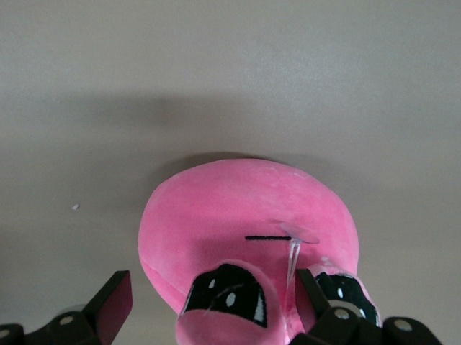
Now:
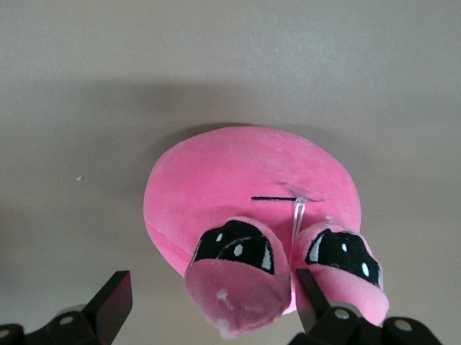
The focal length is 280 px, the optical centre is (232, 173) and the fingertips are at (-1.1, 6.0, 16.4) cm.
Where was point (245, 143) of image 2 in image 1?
[240, 178]
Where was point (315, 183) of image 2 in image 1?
[311, 220]
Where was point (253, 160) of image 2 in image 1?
[247, 197]
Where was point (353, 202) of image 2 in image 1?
[350, 236]
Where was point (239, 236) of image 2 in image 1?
[231, 282]
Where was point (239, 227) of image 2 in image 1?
[232, 272]
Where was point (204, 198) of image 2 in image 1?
[198, 237]
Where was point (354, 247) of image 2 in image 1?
[351, 292]
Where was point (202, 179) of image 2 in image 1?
[195, 216]
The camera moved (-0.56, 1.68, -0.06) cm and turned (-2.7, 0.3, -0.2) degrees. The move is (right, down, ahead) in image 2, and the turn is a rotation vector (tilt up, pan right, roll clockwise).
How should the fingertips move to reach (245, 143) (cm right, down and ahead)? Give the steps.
In image 1: (240, 178)
Lens distortion: small
Without the rotation = (240, 178) rotated by (2.7, -0.3, 0.2) degrees = (239, 165)
Disparity in y = 165 - 143 = 22 px
Pixels from centre = 165 - 173 = -8 px
Depth = (focal length · move down - pixels from centre · move ahead) / disparity = (280 · 1.68 - (-8) · (-0.06)) / 22 = (470.4 - 0.48) / 22 = 469.92 / 22 = 21.4 cm
Right of the camera = (x - centre x) · depth / focal length = (245 - 232) · 21.4 / 280 = 1.0 cm
Down from the camera = (y - centre y) · depth / focal length = (143 - 173) · 21.4 / 280 = -2.3 cm
From the fingertips = (right, down, depth) - fingertips = (1.0, -2.3, 21.4) - (-1.1, 6.0, 16.4) = (2.1, -8.3, 5.0) cm
Is that point where the fingertips would close? no
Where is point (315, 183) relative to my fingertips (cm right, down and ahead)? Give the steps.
In image 1: (311, 220)
Lens distortion: small
Without the rotation = (311, 220) rotated by (2.7, -0.3, 0.2) degrees = (309, 207)
Disparity in y = 207 - 183 = 24 px
Pixels from centre = 207 - 173 = 34 px
Depth = (focal length · move down - pixels from centre · move ahead) / disparity = (280 · 1.68 - 34 · (-0.06)) / 24 = (470.4 - (-2.04)) / 24 = 472.44 / 24 = 19.7 cm
Right of the camera = (x - centre x) · depth / focal length = (315 - 232) · 19.7 / 280 = 5.8 cm
Down from the camera = (y - centre y) · depth / focal length = (183 - 173) · 19.7 / 280 = 0.7 cm
From the fingertips = (right, down, depth) - fingertips = (5.8, 0.7, 19.7) - (-1.1, 6.0, 16.4) = (6.9, -5.3, 3.3) cm
Is that point where the fingertips would close? no
